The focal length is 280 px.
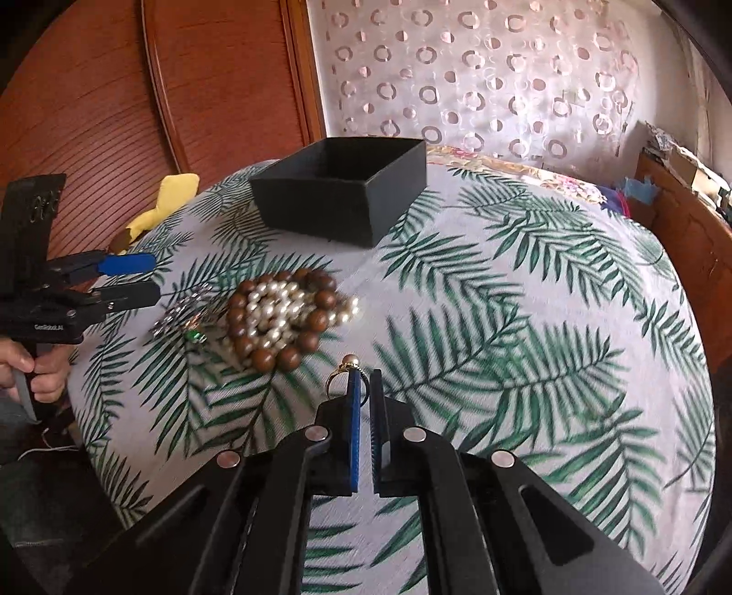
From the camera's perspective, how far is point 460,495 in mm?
52

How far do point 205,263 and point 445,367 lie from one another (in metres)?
0.23

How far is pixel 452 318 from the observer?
162 millimetres

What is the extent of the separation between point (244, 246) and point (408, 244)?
0.503 feet

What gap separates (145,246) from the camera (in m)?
0.30

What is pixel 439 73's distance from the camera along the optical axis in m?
1.39

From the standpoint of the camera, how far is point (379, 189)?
19.2cm

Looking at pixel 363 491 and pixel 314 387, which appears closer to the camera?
pixel 363 491

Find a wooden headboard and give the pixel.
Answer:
(137, 92)

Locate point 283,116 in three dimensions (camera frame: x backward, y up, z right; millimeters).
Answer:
(-1049, 893, -377)

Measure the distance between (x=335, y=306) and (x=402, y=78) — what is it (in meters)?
2.17

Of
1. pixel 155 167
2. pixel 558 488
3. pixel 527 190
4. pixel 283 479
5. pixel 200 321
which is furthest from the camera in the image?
pixel 155 167

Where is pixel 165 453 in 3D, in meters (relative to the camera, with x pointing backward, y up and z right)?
(-0.117, -0.084, -0.116)

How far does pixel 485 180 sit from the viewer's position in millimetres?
296

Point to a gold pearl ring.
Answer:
(346,367)

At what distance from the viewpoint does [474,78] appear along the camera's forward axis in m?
1.31

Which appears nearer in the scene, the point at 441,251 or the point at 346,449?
the point at 346,449

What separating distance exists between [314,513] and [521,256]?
0.711 ft

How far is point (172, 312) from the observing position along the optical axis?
0.653 feet
